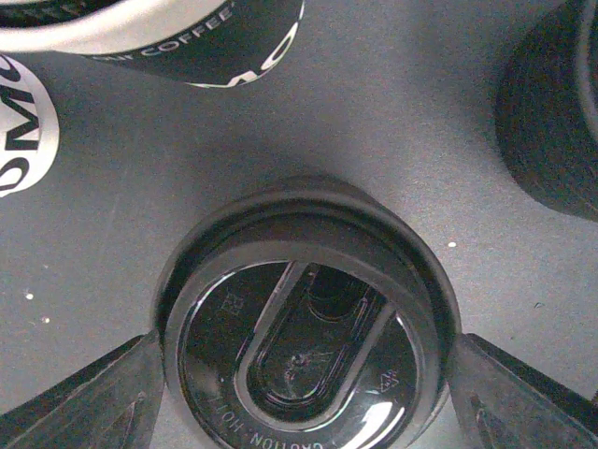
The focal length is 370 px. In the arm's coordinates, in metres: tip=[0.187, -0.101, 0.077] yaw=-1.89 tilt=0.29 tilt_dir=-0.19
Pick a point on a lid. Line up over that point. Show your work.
Lid: at (304, 337)
Where the gripper would land: (305, 353)
Offset right in the image: about 0.000 m
Offset up in the image: about 0.006 m
Image right, in the arm's axes = (cos(yaw), sin(yaw)) = (cos(-1.89), sin(-1.89)) = (-0.314, -0.949)
Image up, in the arm's axes = (-sin(yaw), cos(yaw)) = (0.949, -0.314)
Move = offset right * image right + offset up * image up = 0.000 * (-0.314, -0.949) + 0.006 * (0.949, -0.314) = (0.006, -0.002) m
Goal = tip + move = (0.187, -0.101) + (0.006, -0.002) = (0.193, -0.103) m
Distance to move = sqrt(0.006^2 + (-0.002)^2) = 0.006 m
Already lined up (within 0.02 m)? 0.006 < 0.02, so yes
